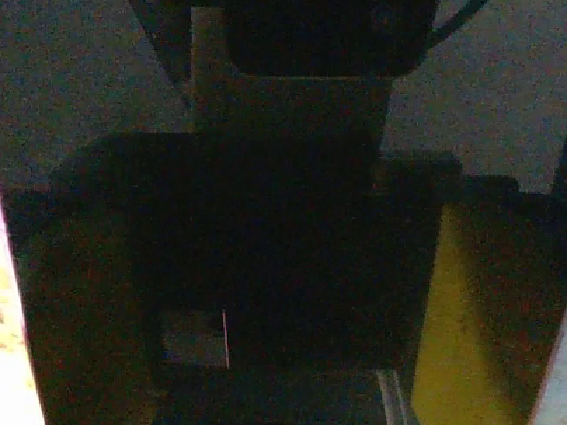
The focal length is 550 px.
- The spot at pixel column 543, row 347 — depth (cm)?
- 7.1 cm, roughly.
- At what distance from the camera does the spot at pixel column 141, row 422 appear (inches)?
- The camera is 3.1 in from the spot at pixel column 141, row 422.
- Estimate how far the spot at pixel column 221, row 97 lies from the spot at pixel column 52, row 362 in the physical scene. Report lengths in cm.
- Close to 4.2 cm.
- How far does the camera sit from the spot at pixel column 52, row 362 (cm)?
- Depth: 7.2 cm.
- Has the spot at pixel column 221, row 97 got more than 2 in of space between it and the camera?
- Yes.
